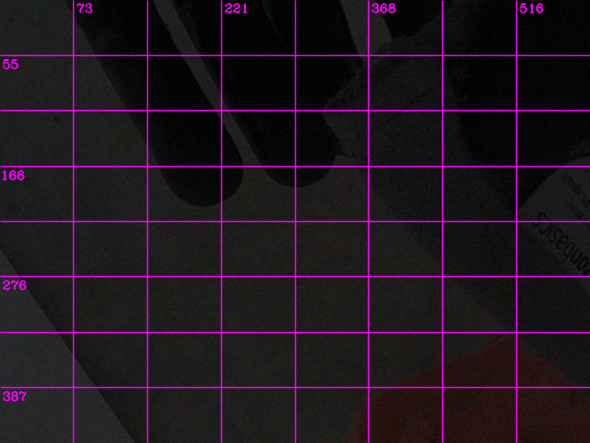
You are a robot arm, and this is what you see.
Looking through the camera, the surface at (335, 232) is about 64.7 cm away.
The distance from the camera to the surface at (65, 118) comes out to 66.3 cm.
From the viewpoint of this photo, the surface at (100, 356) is 67.0 cm away.
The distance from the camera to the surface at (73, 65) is 66.0 cm.
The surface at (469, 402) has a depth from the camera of 49.4 cm.
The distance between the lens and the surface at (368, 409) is 56.4 cm.
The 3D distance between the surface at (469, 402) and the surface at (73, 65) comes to 52.1 cm.
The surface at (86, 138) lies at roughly 66.2 cm from the camera.
